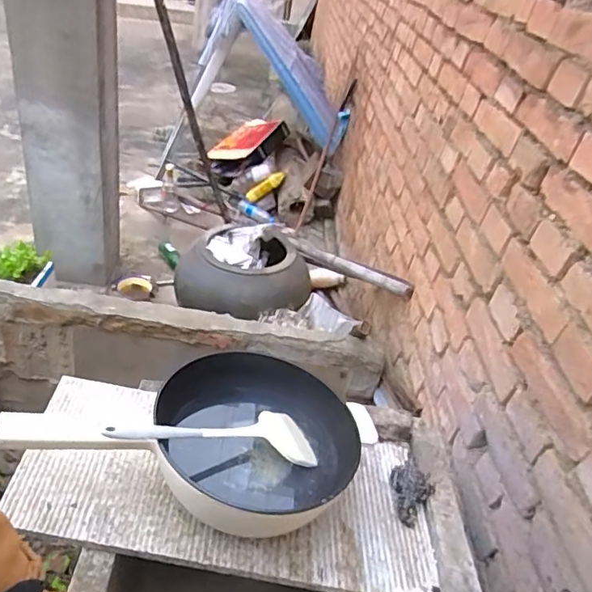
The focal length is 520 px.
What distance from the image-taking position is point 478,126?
1.166 m

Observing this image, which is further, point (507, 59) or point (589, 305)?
point (507, 59)

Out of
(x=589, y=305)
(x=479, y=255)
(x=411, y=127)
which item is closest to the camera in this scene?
(x=589, y=305)

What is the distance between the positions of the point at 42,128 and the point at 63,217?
315 millimetres

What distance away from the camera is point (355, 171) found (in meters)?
2.287

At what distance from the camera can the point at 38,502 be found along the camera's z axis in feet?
2.021

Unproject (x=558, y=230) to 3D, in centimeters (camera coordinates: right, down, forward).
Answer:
(37.1, -8.8, 84.8)

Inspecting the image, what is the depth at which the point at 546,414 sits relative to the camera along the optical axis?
77.5cm

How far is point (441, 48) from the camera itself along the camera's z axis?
151.9cm

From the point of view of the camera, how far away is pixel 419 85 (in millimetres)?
1629

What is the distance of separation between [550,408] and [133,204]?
2227mm

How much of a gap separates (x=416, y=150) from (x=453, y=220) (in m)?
0.422

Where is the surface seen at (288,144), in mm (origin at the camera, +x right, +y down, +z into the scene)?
(-67, -771, 2824)

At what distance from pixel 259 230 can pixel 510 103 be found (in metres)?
0.816

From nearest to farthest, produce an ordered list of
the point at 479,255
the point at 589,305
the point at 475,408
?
the point at 589,305
the point at 475,408
the point at 479,255

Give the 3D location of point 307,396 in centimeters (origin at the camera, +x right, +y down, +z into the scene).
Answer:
(1.3, 15.3, 77.0)

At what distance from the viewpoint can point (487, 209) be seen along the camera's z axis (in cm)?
106.3

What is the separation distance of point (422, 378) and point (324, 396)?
507 mm

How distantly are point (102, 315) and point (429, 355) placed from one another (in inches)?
30.68

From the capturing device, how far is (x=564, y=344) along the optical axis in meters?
0.773

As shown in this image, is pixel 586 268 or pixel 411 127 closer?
pixel 586 268

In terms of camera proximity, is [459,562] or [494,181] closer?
[459,562]

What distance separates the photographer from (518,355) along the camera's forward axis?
0.869 meters
